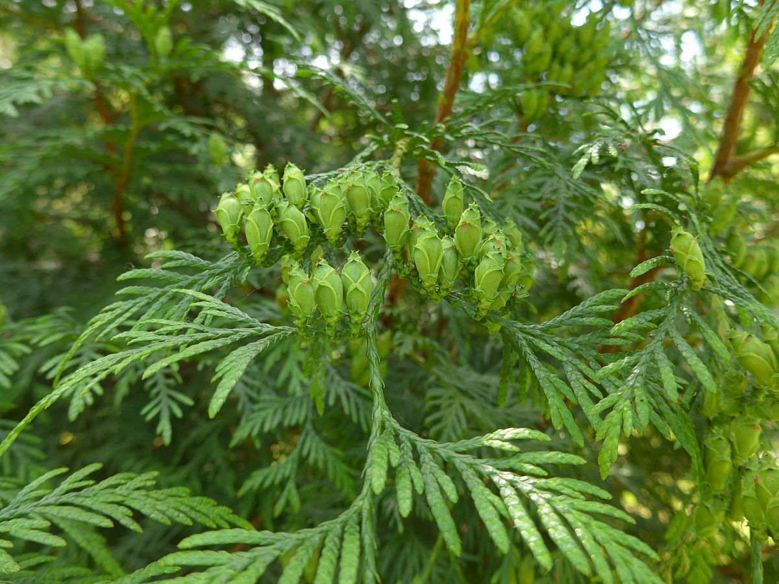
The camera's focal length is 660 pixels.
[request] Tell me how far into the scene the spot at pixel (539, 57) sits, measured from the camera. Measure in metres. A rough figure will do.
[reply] 0.15 m.
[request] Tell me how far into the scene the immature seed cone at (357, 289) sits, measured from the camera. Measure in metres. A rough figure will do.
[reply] 0.10 m.
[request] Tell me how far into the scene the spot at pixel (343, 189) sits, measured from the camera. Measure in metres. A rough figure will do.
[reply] 0.11 m.
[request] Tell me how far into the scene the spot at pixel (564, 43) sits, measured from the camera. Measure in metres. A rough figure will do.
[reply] 0.15 m.
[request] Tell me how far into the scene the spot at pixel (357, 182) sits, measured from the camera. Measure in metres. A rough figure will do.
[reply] 0.11 m.
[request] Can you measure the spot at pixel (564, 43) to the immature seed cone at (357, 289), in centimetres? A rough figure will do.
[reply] The distance is about 8 cm.
